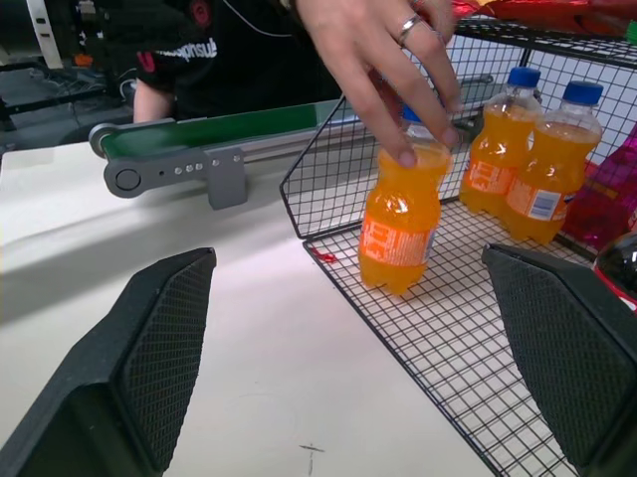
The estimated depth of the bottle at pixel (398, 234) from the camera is 12.3 inches.
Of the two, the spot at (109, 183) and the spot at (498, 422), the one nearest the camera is the spot at (498, 422).
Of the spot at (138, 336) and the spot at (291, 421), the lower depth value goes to the spot at (138, 336).
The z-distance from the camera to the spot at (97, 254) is 16.0 inches.
